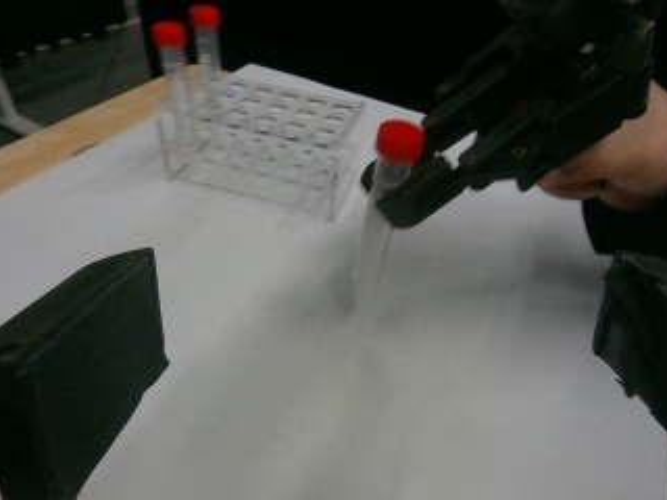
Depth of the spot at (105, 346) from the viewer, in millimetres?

about 72 millimetres

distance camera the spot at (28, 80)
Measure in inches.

about 73.6 inches

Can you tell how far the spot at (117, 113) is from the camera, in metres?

about 0.523 metres

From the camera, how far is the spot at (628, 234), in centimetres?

about 27.2 centimetres

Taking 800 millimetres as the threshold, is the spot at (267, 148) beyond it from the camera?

nope

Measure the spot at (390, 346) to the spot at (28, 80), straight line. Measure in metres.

about 2.184 metres

